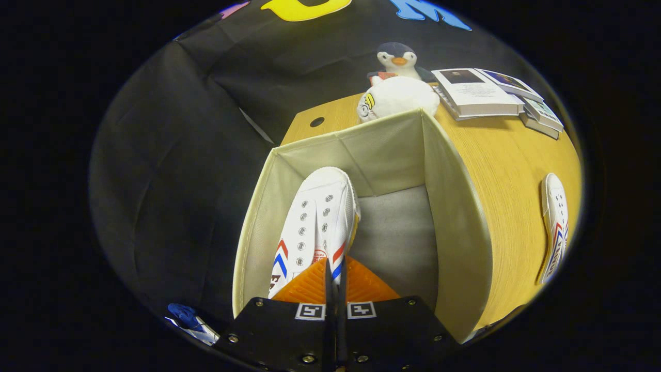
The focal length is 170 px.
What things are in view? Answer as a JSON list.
["white shoes", "fabric storage box", "penguin plush", "round white plush", "books", "wooden table", "gripper", "colourful letters", "black curtain"]

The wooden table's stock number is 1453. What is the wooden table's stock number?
1453

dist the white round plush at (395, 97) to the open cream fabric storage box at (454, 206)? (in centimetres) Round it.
28 cm

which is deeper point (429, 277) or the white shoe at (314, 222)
point (429, 277)

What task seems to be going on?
Moving shoes into or out of a box

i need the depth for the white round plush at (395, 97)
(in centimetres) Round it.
27 cm

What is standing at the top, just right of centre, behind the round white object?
A penguin plush toy

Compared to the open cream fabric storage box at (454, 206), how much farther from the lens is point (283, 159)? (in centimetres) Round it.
10 cm

